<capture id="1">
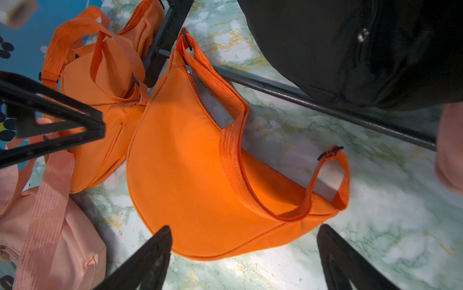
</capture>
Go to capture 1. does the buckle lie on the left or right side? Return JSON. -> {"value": "right"}
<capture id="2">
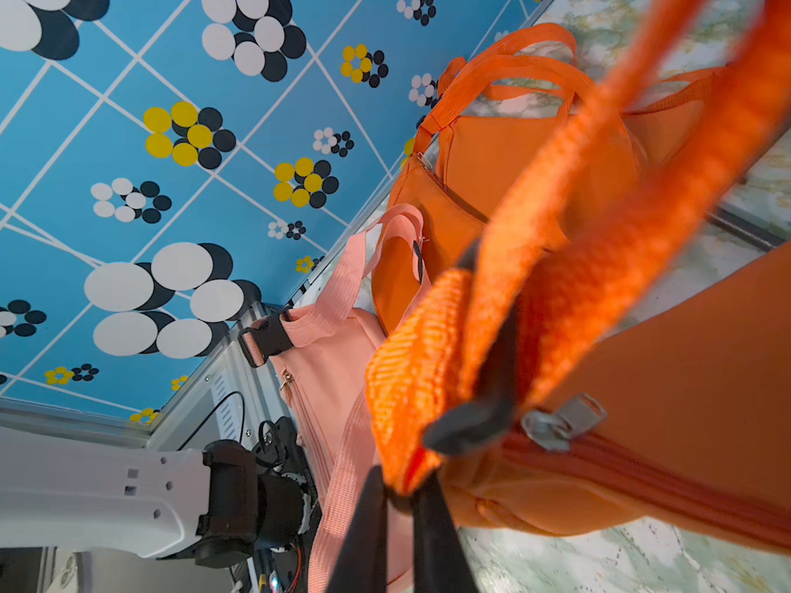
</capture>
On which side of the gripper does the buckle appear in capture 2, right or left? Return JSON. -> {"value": "left"}
